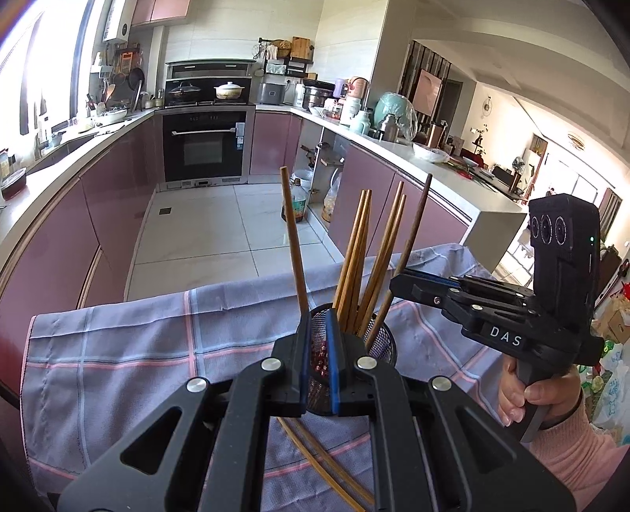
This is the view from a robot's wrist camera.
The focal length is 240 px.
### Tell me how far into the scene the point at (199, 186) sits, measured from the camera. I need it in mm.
Looks like 2086mm.

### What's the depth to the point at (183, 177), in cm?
That's 195.3cm.

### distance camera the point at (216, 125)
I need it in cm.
177.0cm.

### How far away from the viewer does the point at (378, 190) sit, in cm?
It's roughly 108.5cm from the lens.

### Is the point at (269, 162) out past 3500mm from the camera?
Nope

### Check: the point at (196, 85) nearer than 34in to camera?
Nope

